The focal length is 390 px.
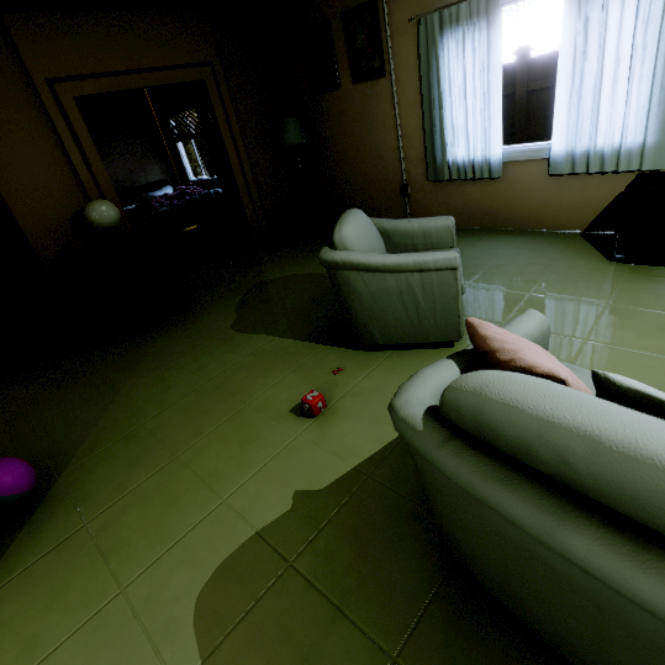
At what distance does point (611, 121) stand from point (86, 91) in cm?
482

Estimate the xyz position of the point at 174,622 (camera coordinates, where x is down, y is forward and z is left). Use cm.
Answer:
(107, 148, 58)

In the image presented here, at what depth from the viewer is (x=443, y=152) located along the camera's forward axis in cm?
427

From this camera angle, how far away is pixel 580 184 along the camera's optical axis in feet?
11.9

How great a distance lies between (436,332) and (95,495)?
84.5 inches

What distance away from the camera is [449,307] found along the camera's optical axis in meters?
2.40

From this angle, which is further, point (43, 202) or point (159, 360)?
point (43, 202)

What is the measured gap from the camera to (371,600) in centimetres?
141

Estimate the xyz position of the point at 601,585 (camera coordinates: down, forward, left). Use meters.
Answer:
(0.49, 0.78, -0.52)

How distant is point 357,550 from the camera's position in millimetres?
1567

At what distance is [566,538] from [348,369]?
1.92 metres

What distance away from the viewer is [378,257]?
2.32 meters

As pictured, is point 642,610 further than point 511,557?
No

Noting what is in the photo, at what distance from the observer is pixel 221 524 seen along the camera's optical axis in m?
1.80

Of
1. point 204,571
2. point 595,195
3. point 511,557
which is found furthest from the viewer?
point 595,195

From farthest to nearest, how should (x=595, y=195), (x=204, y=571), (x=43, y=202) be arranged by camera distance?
1. (x=43, y=202)
2. (x=595, y=195)
3. (x=204, y=571)

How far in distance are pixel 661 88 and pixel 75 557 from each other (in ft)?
15.6

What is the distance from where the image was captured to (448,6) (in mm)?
3570

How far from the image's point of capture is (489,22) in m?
3.43

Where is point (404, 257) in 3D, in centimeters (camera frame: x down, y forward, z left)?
(-44, 229, -42)

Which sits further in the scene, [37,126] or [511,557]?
[37,126]

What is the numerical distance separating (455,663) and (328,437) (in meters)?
1.09

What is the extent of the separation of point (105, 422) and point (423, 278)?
2296 mm
